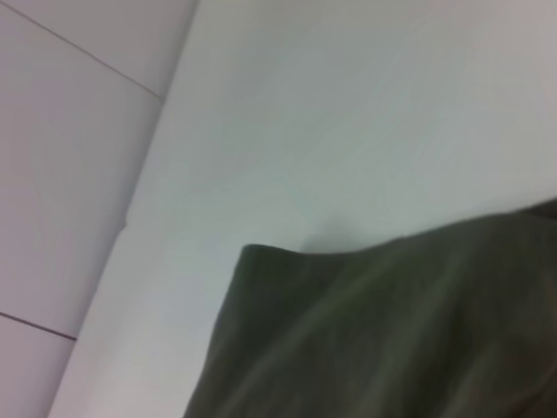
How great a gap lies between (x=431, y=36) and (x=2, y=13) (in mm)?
635

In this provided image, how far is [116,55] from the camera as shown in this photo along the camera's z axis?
35.42 inches

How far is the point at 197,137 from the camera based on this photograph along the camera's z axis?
0.727m

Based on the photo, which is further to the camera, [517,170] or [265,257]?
[265,257]

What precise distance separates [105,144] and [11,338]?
295mm

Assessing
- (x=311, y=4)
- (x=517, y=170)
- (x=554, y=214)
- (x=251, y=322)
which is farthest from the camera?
(x=311, y=4)

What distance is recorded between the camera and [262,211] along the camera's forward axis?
49.3cm

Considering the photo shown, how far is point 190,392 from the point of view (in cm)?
46.3

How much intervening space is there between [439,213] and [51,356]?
613 mm

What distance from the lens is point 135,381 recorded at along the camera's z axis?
0.559m

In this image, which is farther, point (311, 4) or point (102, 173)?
point (102, 173)

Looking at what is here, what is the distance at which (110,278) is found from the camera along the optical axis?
0.765 meters

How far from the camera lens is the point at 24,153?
788 mm

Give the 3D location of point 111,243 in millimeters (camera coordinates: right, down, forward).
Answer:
(-236, 49, 835)

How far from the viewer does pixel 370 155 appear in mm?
399

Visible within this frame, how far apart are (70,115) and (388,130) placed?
1.896 ft

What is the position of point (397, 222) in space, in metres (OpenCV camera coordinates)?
(0.070, 0.008, 0.345)

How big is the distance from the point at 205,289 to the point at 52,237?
358mm

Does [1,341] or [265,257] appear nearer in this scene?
[265,257]

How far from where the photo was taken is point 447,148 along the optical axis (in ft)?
1.116

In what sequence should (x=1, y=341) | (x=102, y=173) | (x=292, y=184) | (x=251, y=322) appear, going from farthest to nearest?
(x=102, y=173), (x=1, y=341), (x=292, y=184), (x=251, y=322)

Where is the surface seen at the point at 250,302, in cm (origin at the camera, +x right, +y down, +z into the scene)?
(-1.6, 5.5, 34.4)
